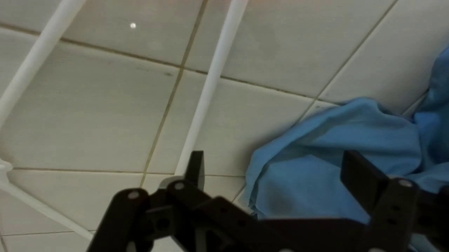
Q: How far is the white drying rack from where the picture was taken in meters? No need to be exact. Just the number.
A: 0.12
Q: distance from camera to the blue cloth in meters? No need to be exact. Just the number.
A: 0.22
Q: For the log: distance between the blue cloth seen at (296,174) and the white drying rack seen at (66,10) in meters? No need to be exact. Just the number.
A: 0.19
